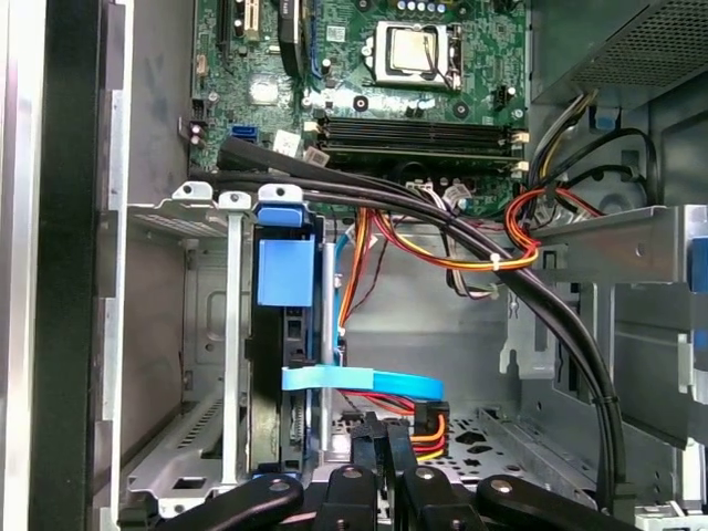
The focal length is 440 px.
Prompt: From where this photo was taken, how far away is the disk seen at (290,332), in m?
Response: approximately 0.178 m

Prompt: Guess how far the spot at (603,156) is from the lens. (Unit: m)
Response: approximately 0.341 m

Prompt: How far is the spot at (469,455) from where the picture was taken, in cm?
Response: approximately 26.0 cm

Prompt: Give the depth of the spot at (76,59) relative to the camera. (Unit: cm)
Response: approximately 15.2 cm

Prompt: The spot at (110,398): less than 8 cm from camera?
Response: no

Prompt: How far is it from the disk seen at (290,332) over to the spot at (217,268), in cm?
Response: approximately 16.3 cm

